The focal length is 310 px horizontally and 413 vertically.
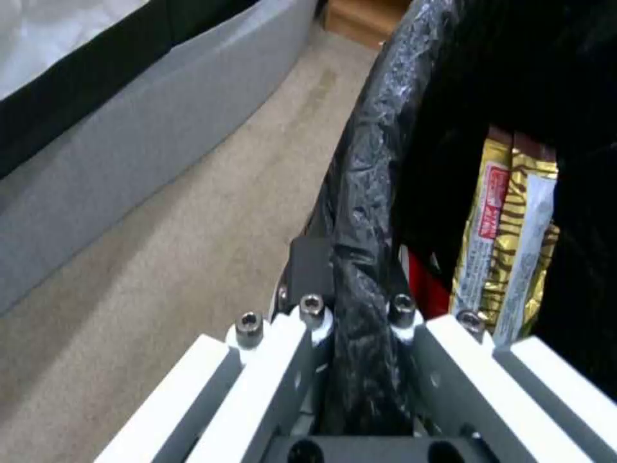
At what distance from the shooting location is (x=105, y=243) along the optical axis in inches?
21.75

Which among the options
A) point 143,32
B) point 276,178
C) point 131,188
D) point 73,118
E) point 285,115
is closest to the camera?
point 73,118

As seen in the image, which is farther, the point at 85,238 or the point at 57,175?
the point at 85,238

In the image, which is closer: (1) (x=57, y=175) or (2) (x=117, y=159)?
(1) (x=57, y=175)

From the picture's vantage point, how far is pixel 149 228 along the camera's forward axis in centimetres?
58.4

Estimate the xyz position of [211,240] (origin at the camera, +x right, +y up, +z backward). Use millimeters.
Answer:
(-184, -16, -595)

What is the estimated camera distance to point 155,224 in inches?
23.27

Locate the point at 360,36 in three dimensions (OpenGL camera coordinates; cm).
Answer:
(18.2, 51.1, -110.7)

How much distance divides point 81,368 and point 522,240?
0.54 metres

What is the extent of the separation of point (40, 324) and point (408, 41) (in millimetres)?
584

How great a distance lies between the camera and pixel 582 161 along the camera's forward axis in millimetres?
186

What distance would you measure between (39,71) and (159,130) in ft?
0.78

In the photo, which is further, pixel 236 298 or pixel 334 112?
pixel 334 112

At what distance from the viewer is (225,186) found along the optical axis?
669mm

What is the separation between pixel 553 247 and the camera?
19.7 centimetres

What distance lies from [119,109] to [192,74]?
149 millimetres

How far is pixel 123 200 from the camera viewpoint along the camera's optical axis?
22.15 inches

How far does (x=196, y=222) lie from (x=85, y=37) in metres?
0.30

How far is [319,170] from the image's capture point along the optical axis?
0.75 m

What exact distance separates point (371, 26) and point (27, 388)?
3.684 ft

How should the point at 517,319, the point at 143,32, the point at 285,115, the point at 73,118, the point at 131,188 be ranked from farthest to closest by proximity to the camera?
the point at 285,115, the point at 131,188, the point at 143,32, the point at 73,118, the point at 517,319

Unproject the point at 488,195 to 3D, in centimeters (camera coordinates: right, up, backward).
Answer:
(10.7, 1.5, -18.7)

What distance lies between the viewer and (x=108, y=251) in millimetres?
547
